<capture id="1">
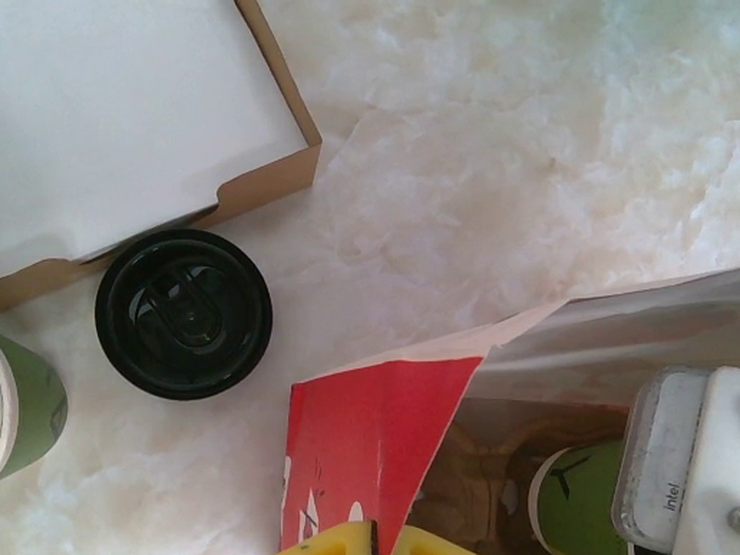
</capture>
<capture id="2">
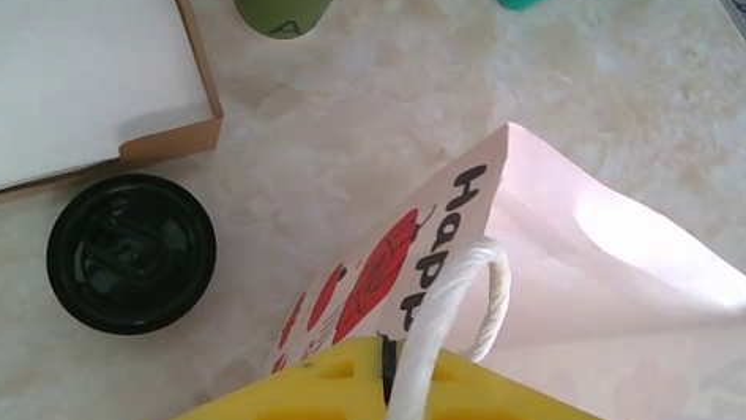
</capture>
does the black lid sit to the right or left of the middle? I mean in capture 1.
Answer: left
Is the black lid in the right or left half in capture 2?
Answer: left
